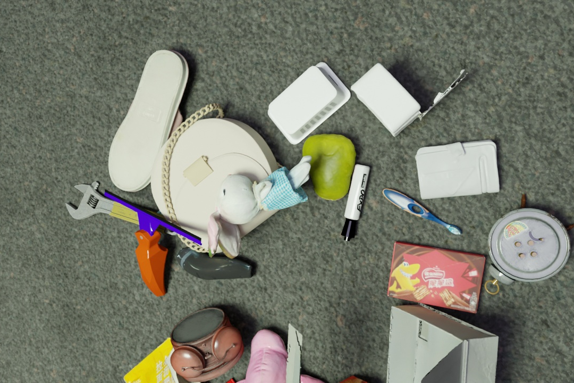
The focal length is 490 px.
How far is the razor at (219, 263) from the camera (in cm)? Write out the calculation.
Edge pixels: (175, 258), (252, 275)
Actual size across the view ≈ 14.1 cm
Size in pixels = √((252 − 175)² + (275 − 258)²) = 79 px
Distance = focal length × actual size / size in pixels = 490 × 14.1 / 79 = 87.5 cm
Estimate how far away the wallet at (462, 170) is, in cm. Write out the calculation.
Edge pixels: (417, 172), (497, 165)
Actual size across the view ≈ 12.2 cm
Size in pixels = √((497 − 417)² + (172 − 165)²) = 80 px
Distance = focal length × actual size / size in pixels = 490 × 12.2 / 80 = 74.7 cm
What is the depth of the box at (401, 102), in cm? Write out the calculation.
Edge pixels: (393, 136), (464, 70)
Actual size across the view ≈ 14.4 cm
Size in pixels = √((464 − 393)² + (136 − 70)²) = 97 px
Distance = focal length × actual size / size in pixels = 490 × 14.4 / 97 = 72.7 cm
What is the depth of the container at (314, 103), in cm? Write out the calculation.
Edge pixels: (278, 128), (337, 76)
Actual size across the view ≈ 13.0 cm
Size in pixels = √((337 − 278)² + (128 − 76)²) = 79 px
Distance = focal length × actual size / size in pixels = 490 × 13.0 / 79 = 80.6 cm
